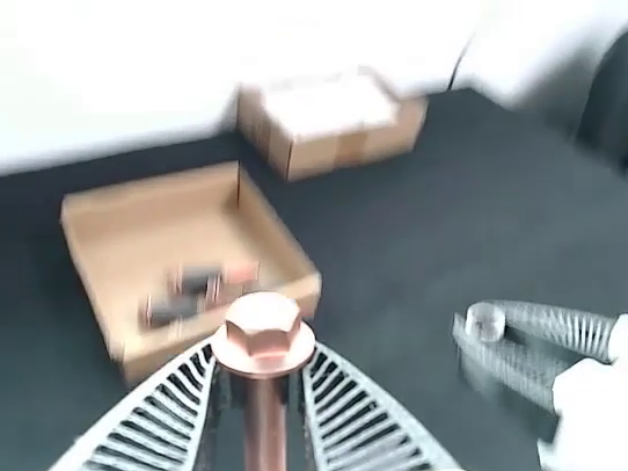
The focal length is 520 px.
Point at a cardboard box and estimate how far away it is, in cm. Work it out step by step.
Location: (130, 232)
Endpoints: (88, 294), (280, 221)
Span in the image = √((280 − 88)² + (294 − 221)²) = 205 px
True span ≈ 17.6 cm
Depth = focal length × true span ÷ span in the image = 520 × 17.6 ÷ 205 = 44.6 cm
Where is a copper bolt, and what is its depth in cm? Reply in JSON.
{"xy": [265, 331], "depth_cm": 10.4}
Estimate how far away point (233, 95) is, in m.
0.642
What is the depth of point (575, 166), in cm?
77.3
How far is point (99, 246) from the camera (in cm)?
46.0
